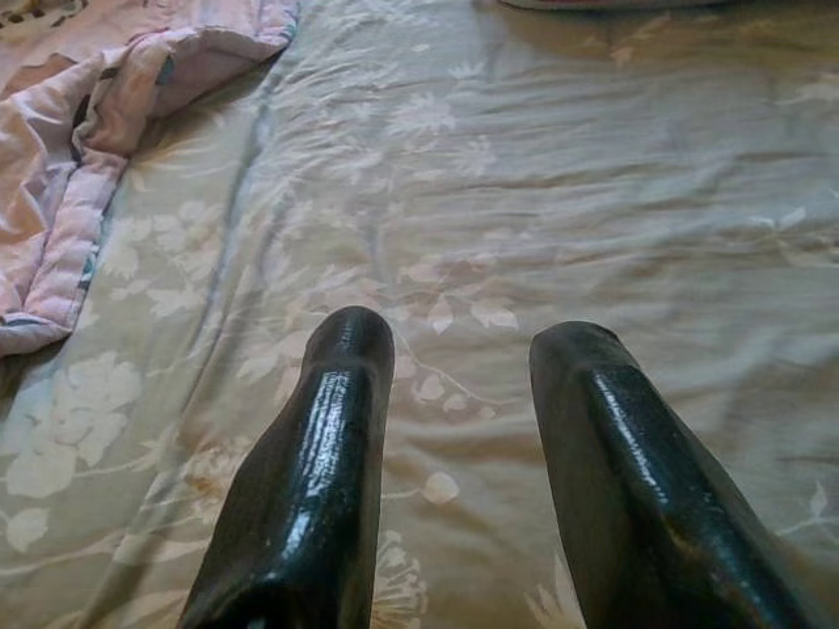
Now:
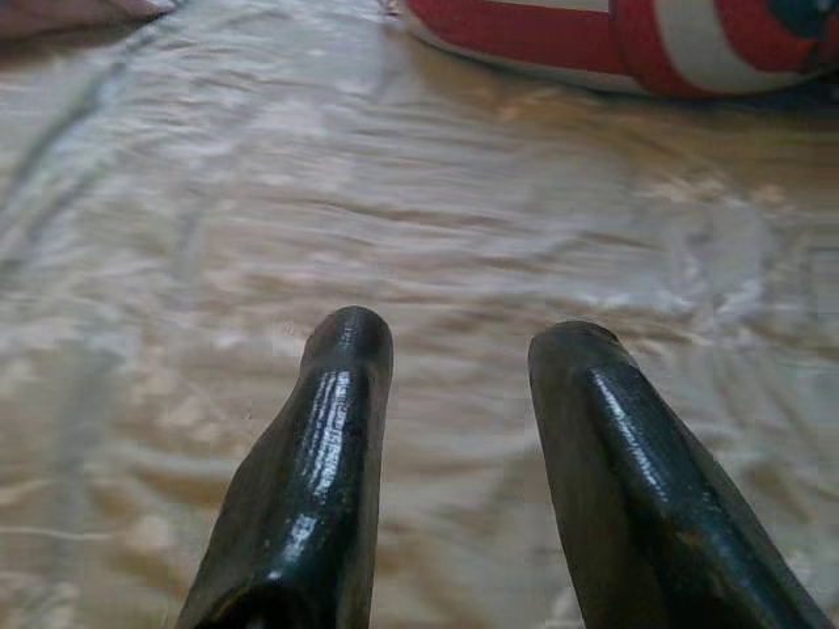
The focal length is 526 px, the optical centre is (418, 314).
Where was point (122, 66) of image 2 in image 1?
[265, 108]
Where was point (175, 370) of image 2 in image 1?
[408, 356]
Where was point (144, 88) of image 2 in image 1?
[291, 122]
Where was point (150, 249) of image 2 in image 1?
[349, 260]
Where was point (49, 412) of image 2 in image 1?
hidden
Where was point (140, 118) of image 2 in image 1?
[298, 149]
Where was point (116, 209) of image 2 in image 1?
[309, 232]
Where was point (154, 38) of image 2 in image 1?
[282, 76]
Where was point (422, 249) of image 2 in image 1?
[583, 209]
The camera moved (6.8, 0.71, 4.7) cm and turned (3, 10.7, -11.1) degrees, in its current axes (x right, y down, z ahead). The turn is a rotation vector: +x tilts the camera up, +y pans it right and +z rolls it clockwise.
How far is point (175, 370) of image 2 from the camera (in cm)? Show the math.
In image 1: (408, 356)
Lens distortion: small
Corrected for the turn = (408, 356) rotated by (-3, -10.7, 11.1) degrees = (298, 373)
Disparity in x = 298 - 175 = 123 px
Pixels from centre = 298 - 418 = -120 px
Depth = (focal length * move right - pixels from centre * move ahead) / disparity = (526 * 6.8 - (-120) * 4.7) / 123 = (3576.8 - (-564)) / 123 = 4140.8 / 123 = 33.7 cm
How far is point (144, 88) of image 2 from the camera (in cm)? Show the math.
In image 1: (291, 122)
Lens distortion: small
Corrected for the turn = (291, 122) rotated by (-3, -10.7, 11.1) degrees = (225, 111)
Disparity in x = 225 - 144 = 81 px
Pixels from centre = 225 - 418 = -193 px
Depth = (focal length * move right - pixels from centre * move ahead) / disparity = (526 * 6.8 - (-193) * 4.7) / 81 = (3576.8 - (-907.1)) / 81 = 4483.9 / 81 = 55.4 cm
